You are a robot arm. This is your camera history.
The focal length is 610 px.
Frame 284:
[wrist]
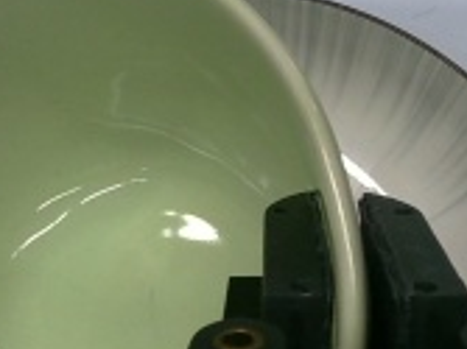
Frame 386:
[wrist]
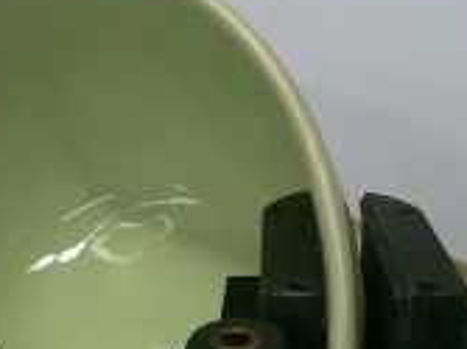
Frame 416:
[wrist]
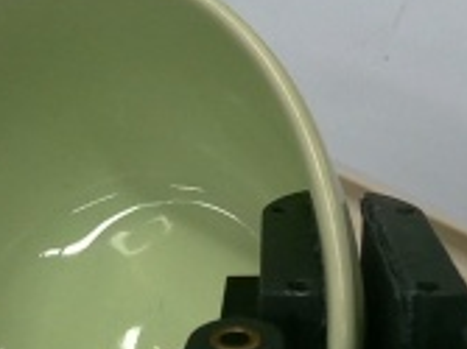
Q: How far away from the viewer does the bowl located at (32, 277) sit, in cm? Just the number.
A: 14.3
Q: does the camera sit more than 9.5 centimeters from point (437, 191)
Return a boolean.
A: True
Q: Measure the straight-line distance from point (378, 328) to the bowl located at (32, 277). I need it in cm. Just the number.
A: 9.2
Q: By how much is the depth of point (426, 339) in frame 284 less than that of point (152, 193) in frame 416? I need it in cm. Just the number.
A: 6.7
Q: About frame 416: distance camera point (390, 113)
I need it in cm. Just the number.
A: 26.5
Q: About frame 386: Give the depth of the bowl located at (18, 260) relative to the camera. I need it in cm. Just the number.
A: 13.8
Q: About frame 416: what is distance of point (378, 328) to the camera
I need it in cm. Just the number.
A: 7.9
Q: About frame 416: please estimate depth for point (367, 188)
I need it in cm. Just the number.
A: 23.6
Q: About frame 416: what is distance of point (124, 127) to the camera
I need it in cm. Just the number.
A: 12.1
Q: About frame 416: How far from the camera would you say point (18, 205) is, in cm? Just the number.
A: 13.5
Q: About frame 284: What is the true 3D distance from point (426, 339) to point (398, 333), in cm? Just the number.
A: 0.3
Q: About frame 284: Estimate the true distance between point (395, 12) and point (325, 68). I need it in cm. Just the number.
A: 3.8
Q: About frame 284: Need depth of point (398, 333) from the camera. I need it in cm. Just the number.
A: 7.1
